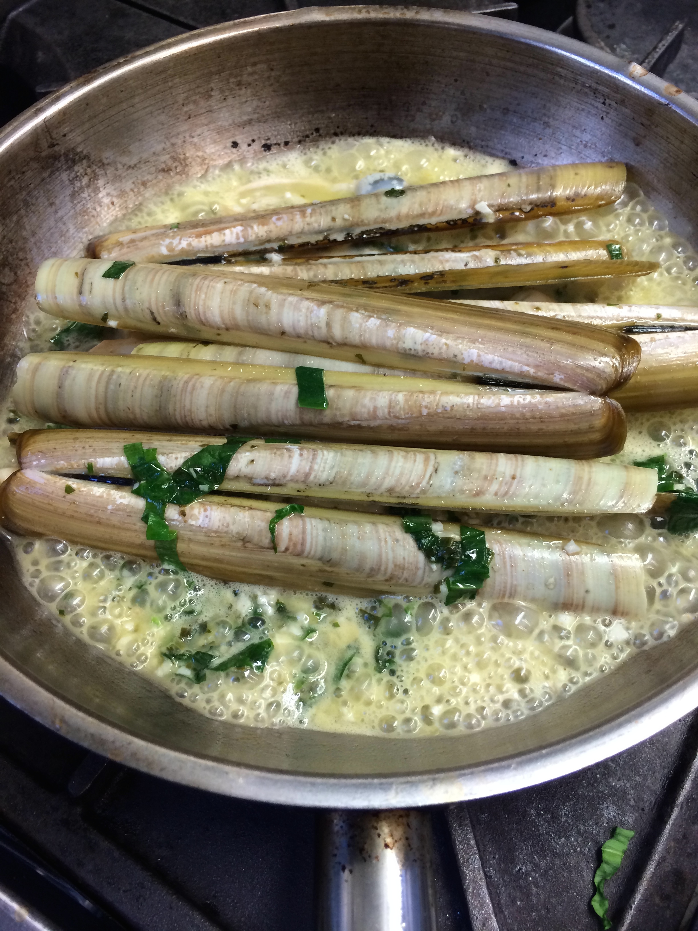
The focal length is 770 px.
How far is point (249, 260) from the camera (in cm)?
23.6
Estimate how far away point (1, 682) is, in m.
0.172
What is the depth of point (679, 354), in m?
0.212
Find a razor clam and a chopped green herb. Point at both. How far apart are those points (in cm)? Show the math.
Razor clam: pixel (361, 472), depth: about 19.5 cm
Chopped green herb: pixel (175, 488), depth: about 19.9 cm
Difference across the image: about 4.9 cm
Depth difference = 19.9 - 19.5 = 0.4 cm
Total distance = sqrt(difference across the image^2 + depth difference^2) = sqrt(4.9^2 + 0.4^2) = 4.9 cm
